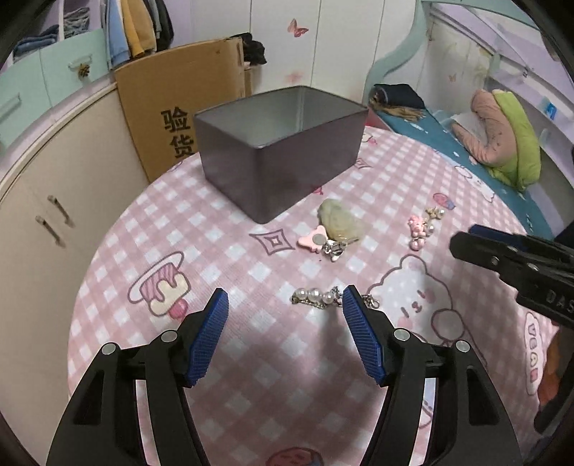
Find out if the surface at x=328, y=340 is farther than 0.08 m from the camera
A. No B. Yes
B
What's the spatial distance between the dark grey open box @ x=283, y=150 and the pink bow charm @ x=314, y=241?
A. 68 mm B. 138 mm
A
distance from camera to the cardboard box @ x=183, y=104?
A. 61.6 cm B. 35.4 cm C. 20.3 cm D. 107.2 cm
A
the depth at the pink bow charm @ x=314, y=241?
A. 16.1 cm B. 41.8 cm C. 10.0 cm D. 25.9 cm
A
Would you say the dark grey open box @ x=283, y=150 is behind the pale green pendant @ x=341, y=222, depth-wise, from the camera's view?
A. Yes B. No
B
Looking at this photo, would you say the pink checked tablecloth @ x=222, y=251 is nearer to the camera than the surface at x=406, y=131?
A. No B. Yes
B
